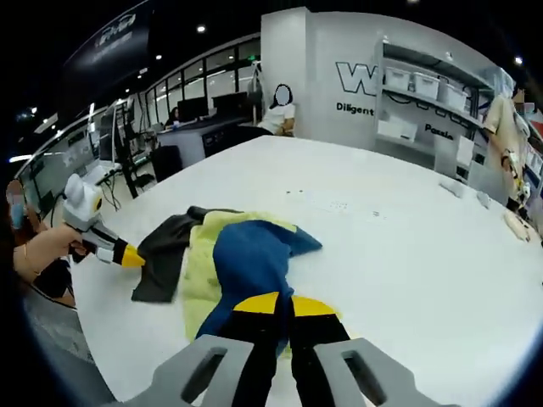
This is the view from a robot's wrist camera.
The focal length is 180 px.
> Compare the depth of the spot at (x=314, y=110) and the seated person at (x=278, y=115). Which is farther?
The spot at (x=314, y=110)
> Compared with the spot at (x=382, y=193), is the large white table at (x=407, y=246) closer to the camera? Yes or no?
Yes
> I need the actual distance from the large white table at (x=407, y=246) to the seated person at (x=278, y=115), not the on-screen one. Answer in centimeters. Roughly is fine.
About 203 cm
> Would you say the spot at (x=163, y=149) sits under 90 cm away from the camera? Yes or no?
No
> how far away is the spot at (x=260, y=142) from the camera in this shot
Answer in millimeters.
About 931 mm
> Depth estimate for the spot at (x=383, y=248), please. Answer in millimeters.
About 297 mm
